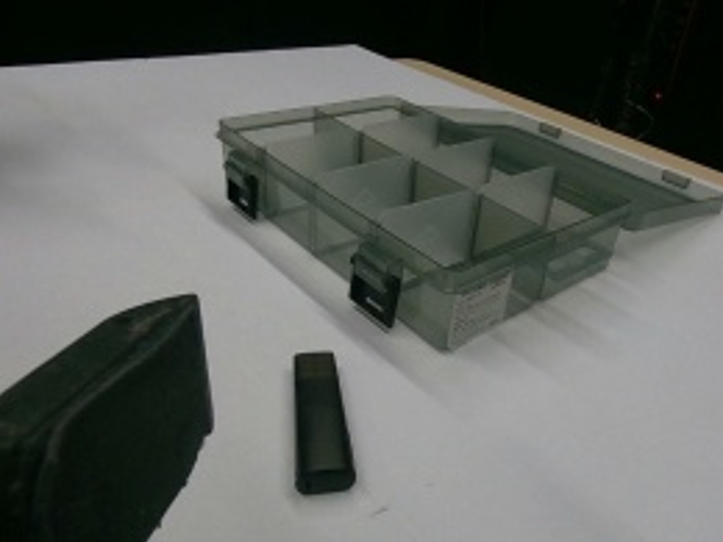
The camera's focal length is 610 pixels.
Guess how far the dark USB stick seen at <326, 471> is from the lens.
around 0.18 m
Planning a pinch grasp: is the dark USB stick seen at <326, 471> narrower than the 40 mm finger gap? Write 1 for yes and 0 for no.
1
